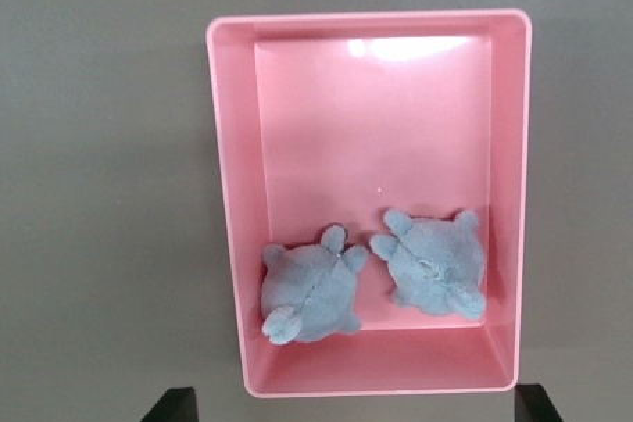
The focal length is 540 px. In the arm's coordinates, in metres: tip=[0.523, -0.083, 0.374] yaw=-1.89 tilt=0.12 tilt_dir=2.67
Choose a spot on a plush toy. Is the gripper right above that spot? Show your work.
Plush toy: pixel (433, 256)
Spot straight below the gripper: (383, 172)
Gap right in the image ~ 0.046 m
Gap up in the image ~ -0.068 m
Image right, in the arm's axes = (cos(yaw), sin(yaw)) = (cos(-1.89), sin(-1.89)) = (-0.314, -0.949)
Image up, in the arm's axes = (-sin(yaw), cos(yaw)) = (0.949, -0.314)
Move = gap right * image right + gap up * image up = 0.046 * (-0.314, -0.949) + (-0.068) * (0.949, -0.314) = (-0.079, -0.022) m
Target = tip + move = (0.523, -0.083) + (-0.079, -0.022) = (0.444, -0.105) m
Length of the move = sqrt((-0.079)**2 + (-0.022)**2) = 0.082 m
Lined up (within 0.02 m)? 0.082 >= 0.02, so no
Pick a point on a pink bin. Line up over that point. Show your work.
Pink bin: pixel (353, 117)
Spot straight below the gripper: (383, 172)
Gap right in the image ~ -0.028 m
Gap up in the image ~ 0.054 m
Image right, in the arm's axes = (cos(yaw), sin(yaw)) = (cos(-1.89), sin(-1.89)) = (-0.314, -0.949)
Image up, in the arm's axes = (-sin(yaw), cos(yaw)) = (0.949, -0.314)
Move = gap right * image right + gap up * image up = -0.028 * (-0.314, -0.949) + 0.054 * (0.949, -0.314) = (0.060, 0.010) m
Target = tip + move = (0.523, -0.083) + (0.060, 0.010) = (0.583, -0.073) m
Length of the move = sqrt(0.060**2 + 0.010**2) = 0.061 m
Lined up to begin with (within 0.02 m)? 0.061 >= 0.02, so no
